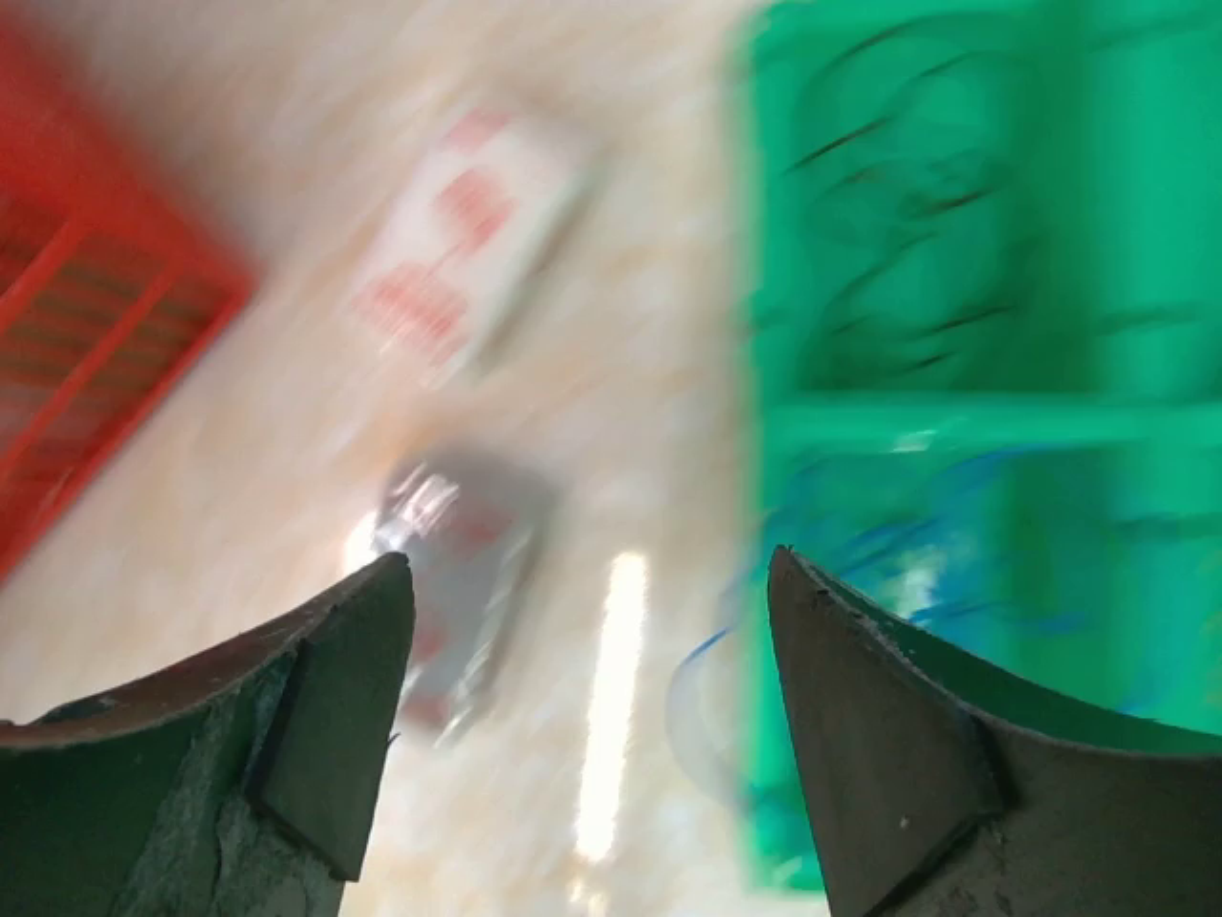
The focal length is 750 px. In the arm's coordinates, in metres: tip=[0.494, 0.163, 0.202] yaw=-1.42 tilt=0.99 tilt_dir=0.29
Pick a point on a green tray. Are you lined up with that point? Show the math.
Green tray: pixel (999, 161)
Where the gripper would land if lowered straight down: (679, 552)
Offset right in the image ~ 0.130 m
Offset up in the image ~ 0.156 m
Image right, in the arm's axes = (cos(yaw), sin(yaw)) = (cos(-1.42), sin(-1.42)) = (0.150, -0.989)
Image up, in the arm's axes = (-sin(yaw), cos(yaw)) = (0.989, 0.150)
Move = offset right * image right + offset up * image up = 0.130 * (0.150, -0.989) + 0.156 * (0.989, 0.150) = (0.174, -0.105) m
Goal = tip + move = (0.494, 0.163) + (0.174, -0.105) = (0.668, 0.058) m
Length of the move = sqrt(0.174**2 + (-0.105)**2) = 0.203 m
Lined up (within 0.02 m)? 0.203 >= 0.02, so no
